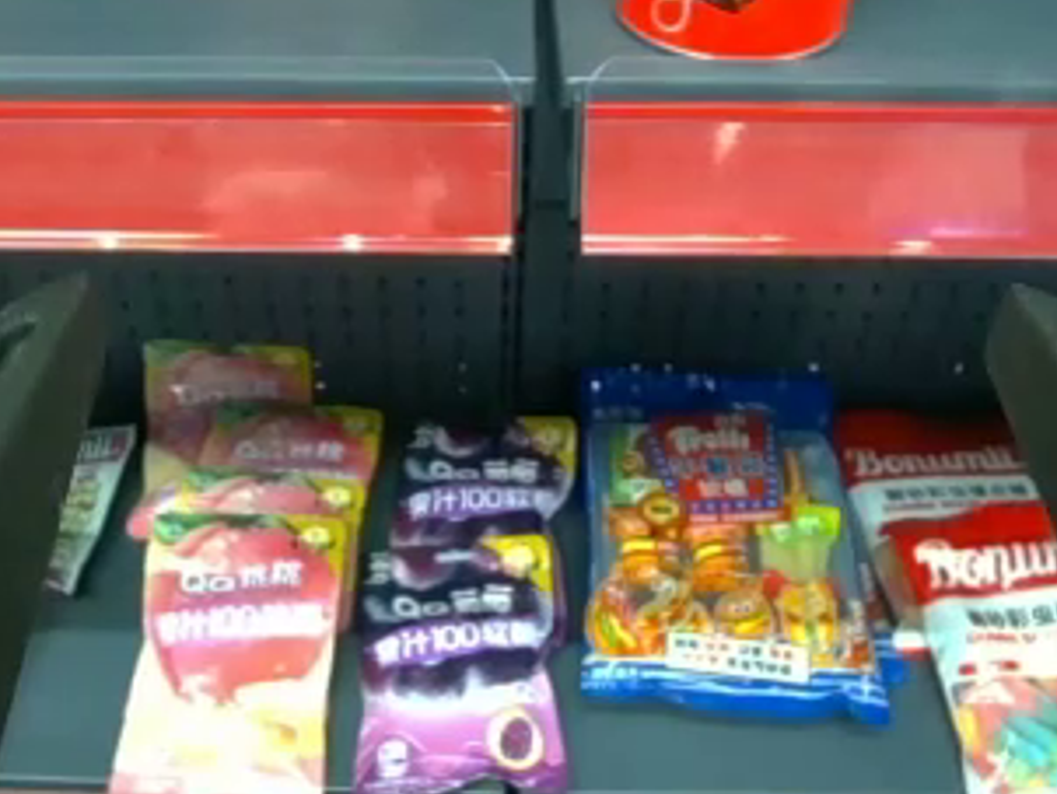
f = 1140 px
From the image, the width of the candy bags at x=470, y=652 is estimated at 4.7 inches.
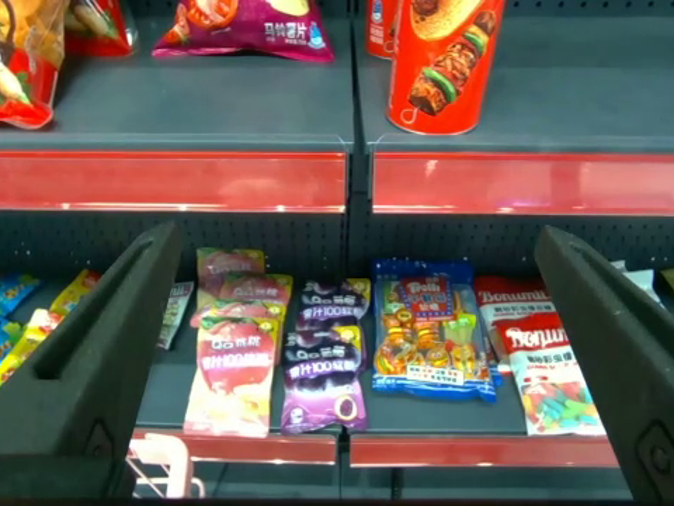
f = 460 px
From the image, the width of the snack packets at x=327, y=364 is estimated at 3.9 inches.
